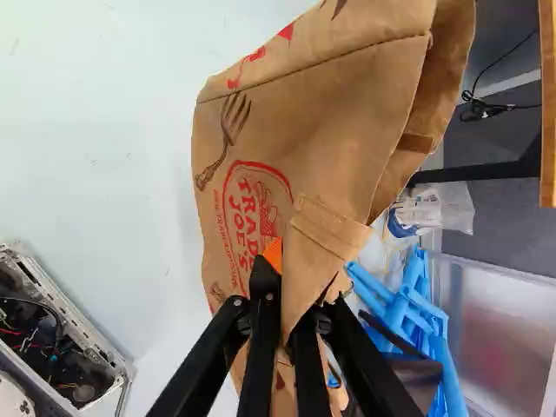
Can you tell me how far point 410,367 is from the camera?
70.4 cm

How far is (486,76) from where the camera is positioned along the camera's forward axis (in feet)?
3.101

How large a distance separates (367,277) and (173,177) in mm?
1009

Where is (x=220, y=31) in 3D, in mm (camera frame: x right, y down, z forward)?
(-241, -688, 760)

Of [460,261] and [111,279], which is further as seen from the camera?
[460,261]

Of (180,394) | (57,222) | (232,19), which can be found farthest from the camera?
(232,19)

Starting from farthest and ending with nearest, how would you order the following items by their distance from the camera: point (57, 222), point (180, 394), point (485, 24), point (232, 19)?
point (485, 24) > point (232, 19) > point (57, 222) > point (180, 394)

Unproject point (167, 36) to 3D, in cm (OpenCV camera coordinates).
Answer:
(-40.3, -61.9, 69.6)

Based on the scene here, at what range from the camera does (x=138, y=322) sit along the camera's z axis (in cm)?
74.1

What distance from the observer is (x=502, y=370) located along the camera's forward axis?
1.035 m

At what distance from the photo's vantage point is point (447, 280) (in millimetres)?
1241

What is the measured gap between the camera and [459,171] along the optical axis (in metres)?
0.771

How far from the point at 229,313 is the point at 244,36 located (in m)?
1.020

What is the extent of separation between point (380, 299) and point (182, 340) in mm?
970

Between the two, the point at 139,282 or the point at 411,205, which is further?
the point at 411,205

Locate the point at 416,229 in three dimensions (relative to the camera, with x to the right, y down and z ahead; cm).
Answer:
(71.5, 6.9, 112.9)

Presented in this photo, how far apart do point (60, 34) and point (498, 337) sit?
2.185 meters

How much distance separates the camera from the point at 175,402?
0.257ft

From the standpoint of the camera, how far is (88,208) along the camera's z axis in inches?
25.78

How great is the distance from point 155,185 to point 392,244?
4.039ft

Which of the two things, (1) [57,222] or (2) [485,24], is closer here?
(1) [57,222]

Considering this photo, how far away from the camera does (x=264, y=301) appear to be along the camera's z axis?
126mm

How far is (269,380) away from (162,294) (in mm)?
840
